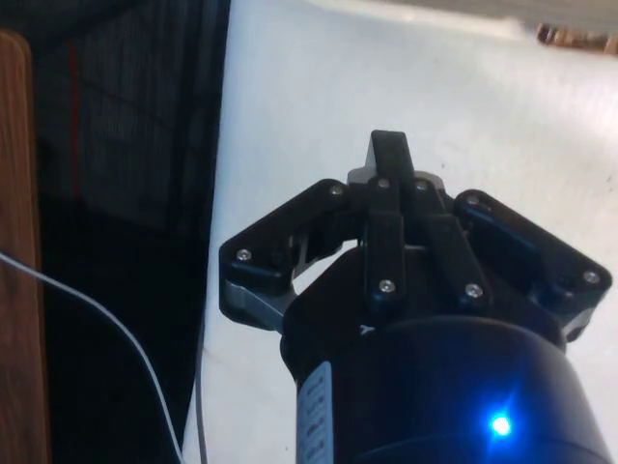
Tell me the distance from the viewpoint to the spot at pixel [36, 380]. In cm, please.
74.5 cm
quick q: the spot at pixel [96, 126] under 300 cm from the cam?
Yes
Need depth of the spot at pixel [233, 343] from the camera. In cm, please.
60.1 cm
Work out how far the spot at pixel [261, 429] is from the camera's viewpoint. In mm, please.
672 mm
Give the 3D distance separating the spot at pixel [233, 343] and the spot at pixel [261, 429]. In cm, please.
13.3 cm
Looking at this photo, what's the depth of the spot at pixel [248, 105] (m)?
0.449 m
